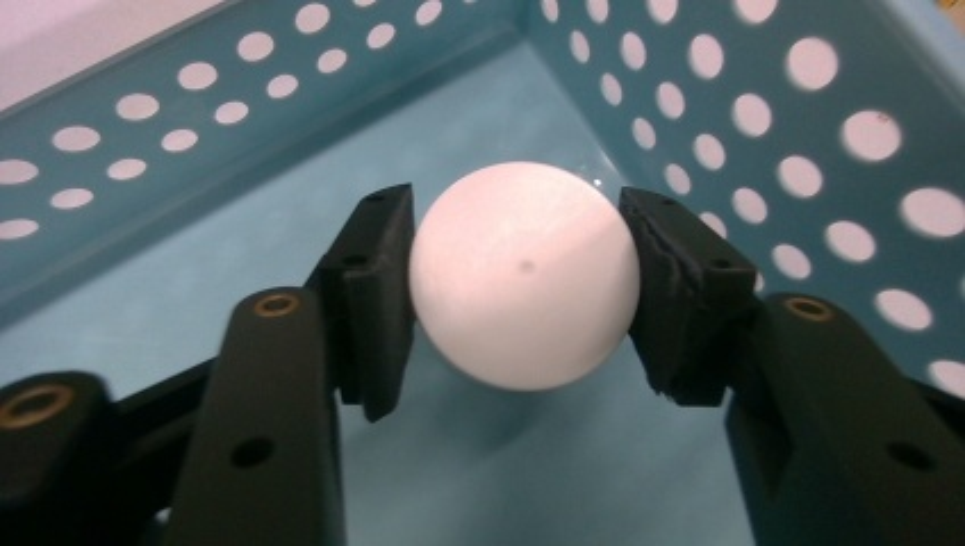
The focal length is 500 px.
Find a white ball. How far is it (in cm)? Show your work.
Location: (524, 274)
Endpoints: (524, 162), (524, 390)
Span in the image = 390 − 162 = 228 px
Physical span ≈ 4.1 cm
Distance from the camera = focal length × physical span / span in the image = 500 × 4.1 / 228 = 9.0 cm
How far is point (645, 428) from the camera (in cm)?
13.3
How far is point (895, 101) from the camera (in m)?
0.07
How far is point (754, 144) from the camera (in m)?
0.10
